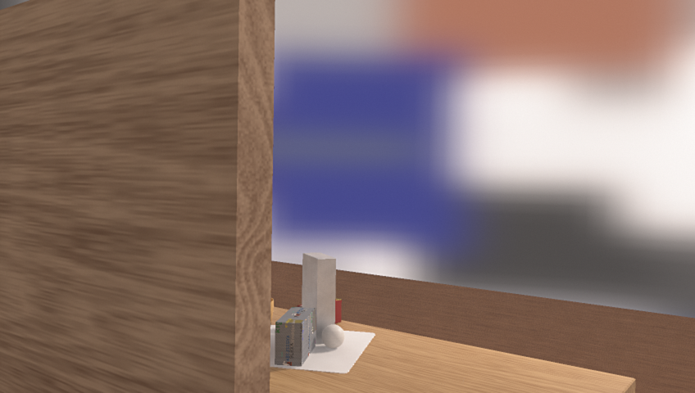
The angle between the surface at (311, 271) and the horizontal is 90°.
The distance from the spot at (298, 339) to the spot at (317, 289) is 13.6 cm.
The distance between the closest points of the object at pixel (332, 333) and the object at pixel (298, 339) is 1.1 cm.
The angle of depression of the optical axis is 2°.
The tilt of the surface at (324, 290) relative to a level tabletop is 90°.
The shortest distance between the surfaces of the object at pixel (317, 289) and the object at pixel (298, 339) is 1.3 cm.
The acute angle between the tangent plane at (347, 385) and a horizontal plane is 0°.
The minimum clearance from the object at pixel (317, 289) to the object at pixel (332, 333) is 0.9 cm.
